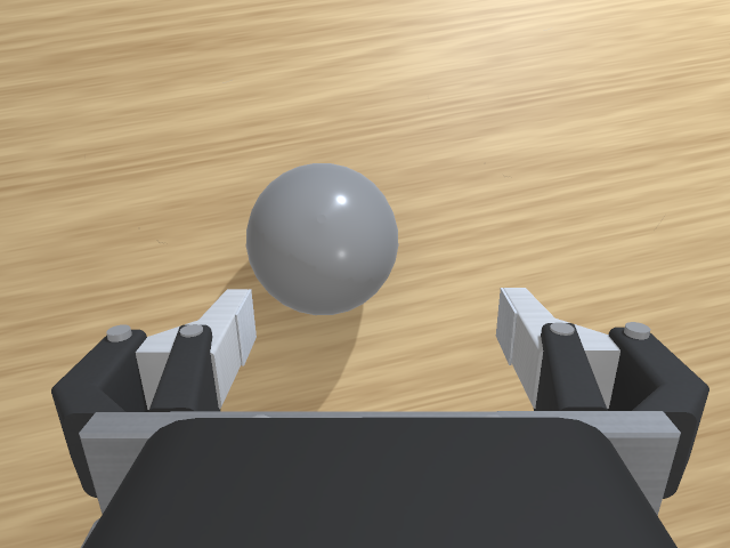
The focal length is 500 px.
Find the difference in distance from the camera, the point at (13, 9) versus the ball at (322, 239). Measure in cm.
7.8
From the camera, how far is the point at (483, 26), in cm?
28.5
distance from camera to the point at (686, 139), in cm?
28.1
